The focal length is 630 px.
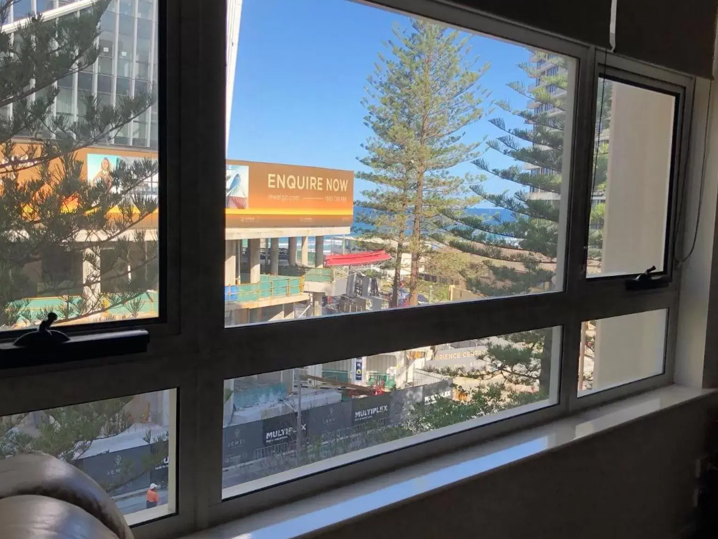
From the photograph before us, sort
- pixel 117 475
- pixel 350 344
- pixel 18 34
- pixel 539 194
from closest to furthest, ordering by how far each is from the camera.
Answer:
1. pixel 18 34
2. pixel 117 475
3. pixel 350 344
4. pixel 539 194

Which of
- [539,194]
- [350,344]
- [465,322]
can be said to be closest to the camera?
[350,344]

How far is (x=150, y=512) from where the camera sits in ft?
4.52

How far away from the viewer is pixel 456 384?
216 centimetres

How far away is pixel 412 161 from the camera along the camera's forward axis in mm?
1877

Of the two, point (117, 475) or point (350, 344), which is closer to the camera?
point (117, 475)

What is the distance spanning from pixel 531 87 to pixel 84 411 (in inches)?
70.7

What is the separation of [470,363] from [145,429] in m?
1.19

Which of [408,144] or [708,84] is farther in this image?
[708,84]

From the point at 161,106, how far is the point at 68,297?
44 centimetres

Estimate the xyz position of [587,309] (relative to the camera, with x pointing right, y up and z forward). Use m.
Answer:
(0.89, -0.16, 2.50)

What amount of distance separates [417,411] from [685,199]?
70.3 inches

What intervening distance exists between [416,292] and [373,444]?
1.55ft

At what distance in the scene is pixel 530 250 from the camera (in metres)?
2.35

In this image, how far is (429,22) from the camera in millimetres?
1874

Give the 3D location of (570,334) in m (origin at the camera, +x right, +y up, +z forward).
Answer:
(0.81, -0.25, 2.45)

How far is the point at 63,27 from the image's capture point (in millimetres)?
1175

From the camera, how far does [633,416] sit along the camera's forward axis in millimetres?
2569

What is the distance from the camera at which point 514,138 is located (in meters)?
2.23

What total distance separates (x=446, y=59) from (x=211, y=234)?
1.00m

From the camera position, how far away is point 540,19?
2.01 metres

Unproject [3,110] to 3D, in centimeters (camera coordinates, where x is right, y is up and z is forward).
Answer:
(-64, 29, 111)

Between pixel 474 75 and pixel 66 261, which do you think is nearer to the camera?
pixel 66 261
